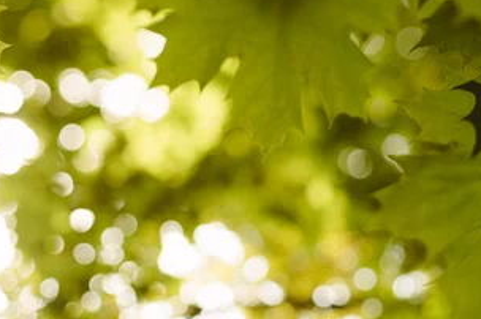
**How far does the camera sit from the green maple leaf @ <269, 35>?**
Looks like 22 in.

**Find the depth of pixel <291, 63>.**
22 in or so.

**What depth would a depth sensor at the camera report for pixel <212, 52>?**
Estimated at 22 in.

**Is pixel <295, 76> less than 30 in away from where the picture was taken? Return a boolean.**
True

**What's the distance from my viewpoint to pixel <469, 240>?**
About 20 in.

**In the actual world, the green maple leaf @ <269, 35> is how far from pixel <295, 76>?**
Roughly 1 in in a straight line.

